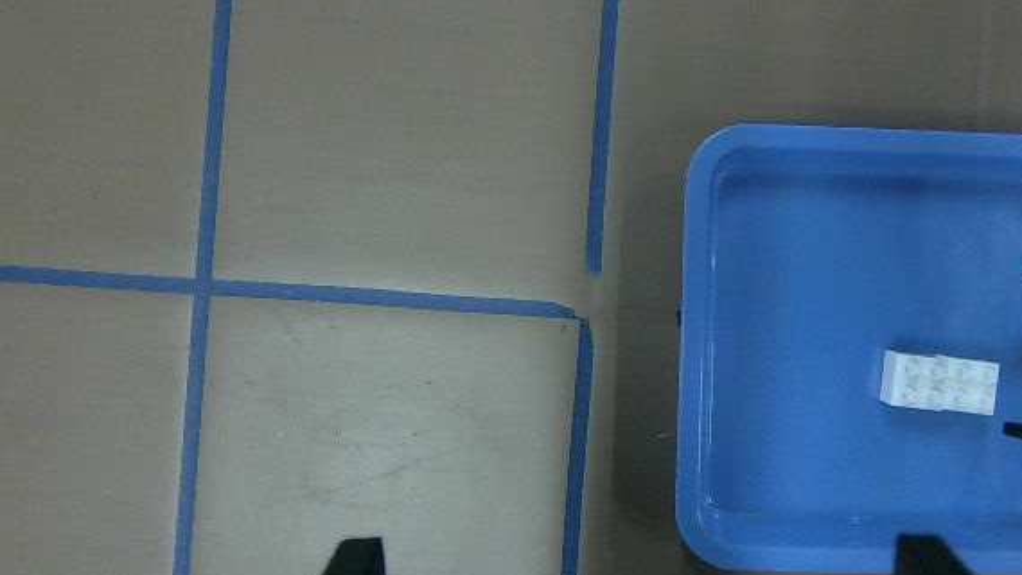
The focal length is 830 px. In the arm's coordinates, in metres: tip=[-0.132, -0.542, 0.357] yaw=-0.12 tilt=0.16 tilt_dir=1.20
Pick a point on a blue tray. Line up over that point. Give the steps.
Blue tray: pixel (845, 243)
Where the gripper would land: (582, 361)
Gap right in the picture ≈ 0.169 m
Gap up in the picture ≈ 0.071 m
Picture right, in the arm's axes = (cos(yaw), sin(yaw)) = (cos(-0.12), sin(-0.12)) = (0.993, -0.120)
Picture up, in the arm's axes = (-sin(yaw), cos(yaw)) = (0.120, 0.993)
Move = gap right · picture right + gap up · picture up = 0.169 · (0.993, -0.120) + 0.071 · (0.120, 0.993) = (0.176, 0.050) m
Goal = tip + move = (-0.132, -0.542) + (0.176, 0.050) = (0.044, -0.492) m
Length of the move = √(0.176² + 0.050²) = 0.183 m
Already lined up (within 0.02 m)? 0.183 ≥ 0.02, so no
